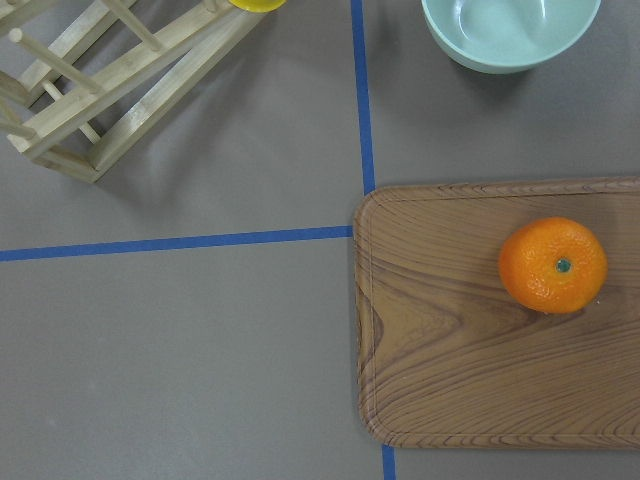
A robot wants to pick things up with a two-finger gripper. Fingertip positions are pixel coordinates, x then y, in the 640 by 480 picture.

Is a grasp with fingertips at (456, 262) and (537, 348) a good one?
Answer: No

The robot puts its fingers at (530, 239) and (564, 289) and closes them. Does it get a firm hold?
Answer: No

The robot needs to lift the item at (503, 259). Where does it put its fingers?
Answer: [[542, 206], [549, 325]]

